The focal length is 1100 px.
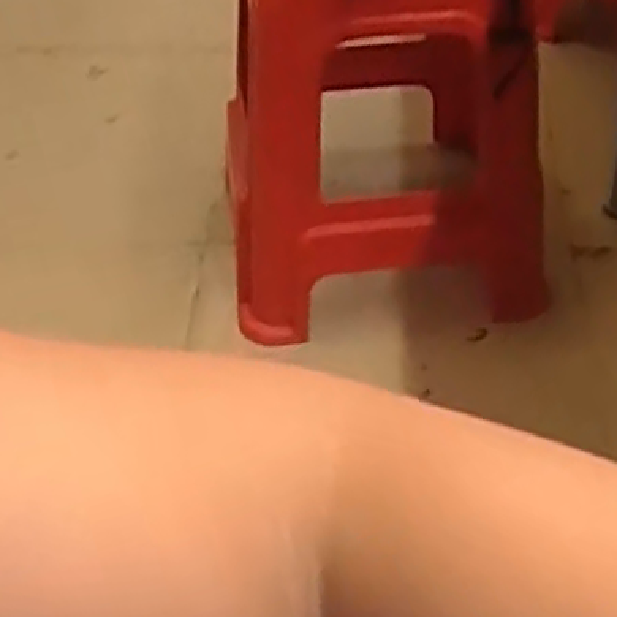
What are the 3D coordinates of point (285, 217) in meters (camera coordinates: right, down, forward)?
(-0.029, -0.118, 1.431)

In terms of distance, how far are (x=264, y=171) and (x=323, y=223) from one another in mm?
105

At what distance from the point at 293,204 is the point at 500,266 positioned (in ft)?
0.912

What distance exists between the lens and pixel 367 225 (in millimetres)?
1431

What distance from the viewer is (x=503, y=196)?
134.2 centimetres

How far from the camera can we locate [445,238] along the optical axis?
4.476 ft

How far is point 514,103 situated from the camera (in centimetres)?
129.9

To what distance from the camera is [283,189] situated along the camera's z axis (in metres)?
1.412

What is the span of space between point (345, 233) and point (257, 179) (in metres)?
0.138

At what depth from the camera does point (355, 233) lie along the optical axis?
143.4cm

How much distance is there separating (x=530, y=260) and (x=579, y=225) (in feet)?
1.255

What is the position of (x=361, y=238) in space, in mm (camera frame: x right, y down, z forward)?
(71, -93, 1449)

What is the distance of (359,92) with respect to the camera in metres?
1.911

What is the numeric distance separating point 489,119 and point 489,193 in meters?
0.098

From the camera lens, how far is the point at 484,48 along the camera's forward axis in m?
1.313

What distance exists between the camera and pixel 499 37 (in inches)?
50.59

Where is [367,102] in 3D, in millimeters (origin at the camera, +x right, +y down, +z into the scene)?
(106, -368, 1948)

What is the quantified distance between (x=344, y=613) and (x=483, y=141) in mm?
1224
